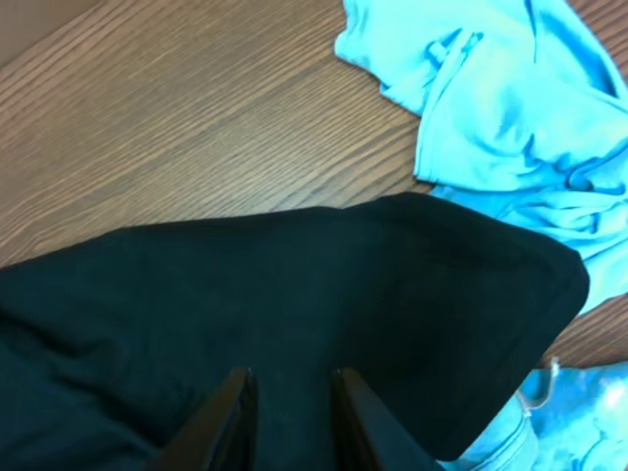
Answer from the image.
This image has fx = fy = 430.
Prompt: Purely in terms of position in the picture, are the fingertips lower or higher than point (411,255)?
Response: Lower

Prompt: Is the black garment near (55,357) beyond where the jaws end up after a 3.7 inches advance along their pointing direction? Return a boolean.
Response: True

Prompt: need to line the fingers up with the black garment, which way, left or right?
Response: left

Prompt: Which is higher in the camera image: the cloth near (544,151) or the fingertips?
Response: The cloth near (544,151)

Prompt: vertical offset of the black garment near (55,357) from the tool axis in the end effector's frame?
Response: Down: 6.8 inches

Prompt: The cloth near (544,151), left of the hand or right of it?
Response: right

